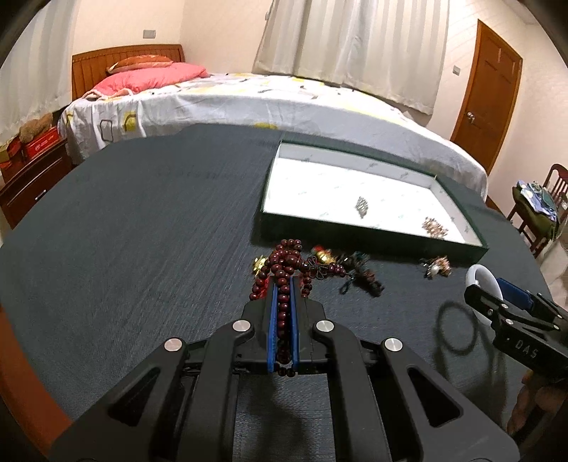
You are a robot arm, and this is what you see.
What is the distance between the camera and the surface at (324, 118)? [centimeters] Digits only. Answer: 56.7
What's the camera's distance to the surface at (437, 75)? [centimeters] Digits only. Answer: 124.0
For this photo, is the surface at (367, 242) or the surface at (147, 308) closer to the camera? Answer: surface at (147, 308)
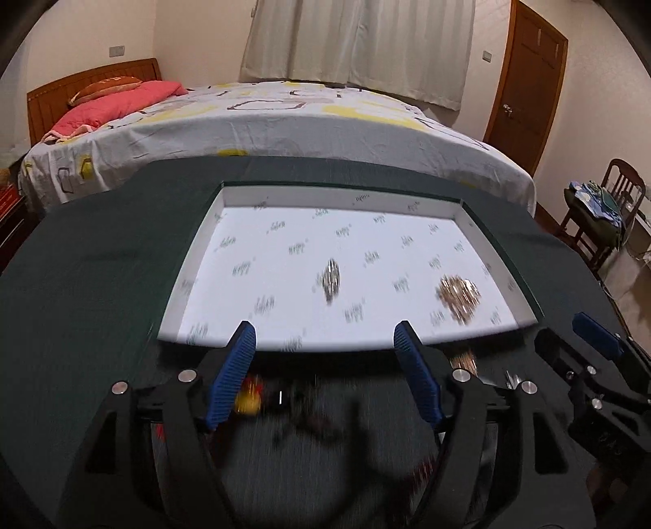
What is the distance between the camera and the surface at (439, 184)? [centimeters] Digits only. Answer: 47.0
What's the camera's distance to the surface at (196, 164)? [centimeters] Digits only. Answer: 44.4
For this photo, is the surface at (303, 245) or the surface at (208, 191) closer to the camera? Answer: surface at (303, 245)
